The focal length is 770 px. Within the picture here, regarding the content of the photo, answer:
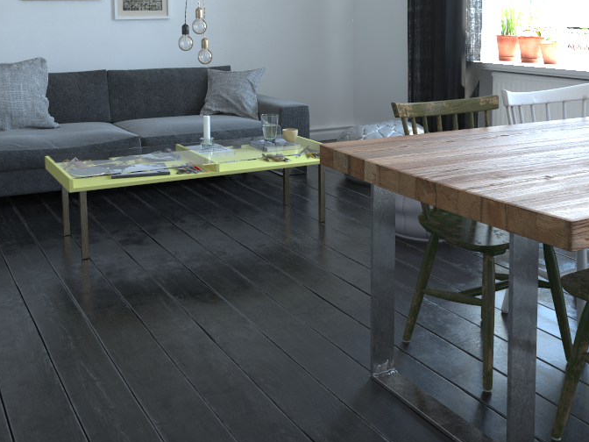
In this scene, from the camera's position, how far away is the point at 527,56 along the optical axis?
16.5 feet

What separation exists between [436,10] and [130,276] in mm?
3068

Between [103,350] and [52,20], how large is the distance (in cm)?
348

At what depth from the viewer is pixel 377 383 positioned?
2.46 meters

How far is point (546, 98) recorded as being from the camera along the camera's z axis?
293 cm

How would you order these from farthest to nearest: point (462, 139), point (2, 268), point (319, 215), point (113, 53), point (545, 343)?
point (113, 53), point (319, 215), point (2, 268), point (545, 343), point (462, 139)

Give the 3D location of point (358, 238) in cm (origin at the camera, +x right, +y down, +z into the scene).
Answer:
(32, 8, 391)

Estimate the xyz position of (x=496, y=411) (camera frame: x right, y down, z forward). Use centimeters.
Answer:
(57, 53, 229)

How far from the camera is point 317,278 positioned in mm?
3359

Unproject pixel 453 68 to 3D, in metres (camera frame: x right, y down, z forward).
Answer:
(1.10, -1.05, 5.24)

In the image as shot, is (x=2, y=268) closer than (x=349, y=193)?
Yes

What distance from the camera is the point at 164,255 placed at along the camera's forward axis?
367 cm

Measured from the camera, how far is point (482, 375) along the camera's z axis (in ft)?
8.20

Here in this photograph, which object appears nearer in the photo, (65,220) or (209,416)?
(209,416)

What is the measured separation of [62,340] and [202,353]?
0.51m

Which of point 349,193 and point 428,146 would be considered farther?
point 349,193

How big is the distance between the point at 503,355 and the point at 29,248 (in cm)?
231

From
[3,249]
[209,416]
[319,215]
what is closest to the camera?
[209,416]

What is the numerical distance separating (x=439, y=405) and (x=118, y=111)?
372cm

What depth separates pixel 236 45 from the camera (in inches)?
241

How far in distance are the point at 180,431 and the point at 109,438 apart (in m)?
0.19

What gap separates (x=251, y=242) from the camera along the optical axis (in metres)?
3.86

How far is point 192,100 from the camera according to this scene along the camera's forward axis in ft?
18.4
